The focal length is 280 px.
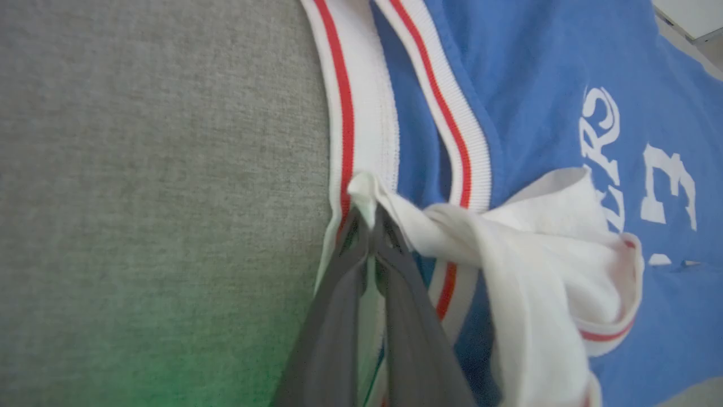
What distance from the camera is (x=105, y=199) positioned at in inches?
2.68

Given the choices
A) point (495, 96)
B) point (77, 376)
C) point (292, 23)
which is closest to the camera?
point (77, 376)

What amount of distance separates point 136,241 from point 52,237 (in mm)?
17

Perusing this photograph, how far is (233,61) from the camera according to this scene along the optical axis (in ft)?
0.273

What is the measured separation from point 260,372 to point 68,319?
0.049 meters

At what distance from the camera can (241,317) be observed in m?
0.076

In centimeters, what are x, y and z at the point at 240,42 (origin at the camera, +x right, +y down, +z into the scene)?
(-3.6, -4.6, 8.4)

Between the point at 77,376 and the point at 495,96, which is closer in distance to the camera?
the point at 77,376

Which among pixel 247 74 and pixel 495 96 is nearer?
pixel 247 74

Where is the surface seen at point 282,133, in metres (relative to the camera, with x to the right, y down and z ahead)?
(-0.024, -0.019, 0.088)

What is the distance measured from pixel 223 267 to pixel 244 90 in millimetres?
52

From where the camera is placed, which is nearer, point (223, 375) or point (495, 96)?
point (223, 375)

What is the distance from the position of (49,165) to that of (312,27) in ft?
0.270

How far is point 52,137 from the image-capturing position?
0.208 feet

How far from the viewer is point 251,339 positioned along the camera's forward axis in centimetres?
7.7

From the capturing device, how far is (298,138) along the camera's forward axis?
90mm

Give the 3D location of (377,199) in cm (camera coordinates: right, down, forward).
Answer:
(0.6, 0.2, 9.3)

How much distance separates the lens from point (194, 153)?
0.253 feet

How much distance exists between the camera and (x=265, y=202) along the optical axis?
0.274ft

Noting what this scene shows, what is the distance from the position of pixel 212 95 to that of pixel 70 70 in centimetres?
3.2

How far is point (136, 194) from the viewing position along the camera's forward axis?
0.071 metres

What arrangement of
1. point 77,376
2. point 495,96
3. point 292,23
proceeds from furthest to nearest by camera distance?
point 495,96 > point 292,23 > point 77,376

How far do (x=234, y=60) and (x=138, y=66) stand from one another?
0.025m
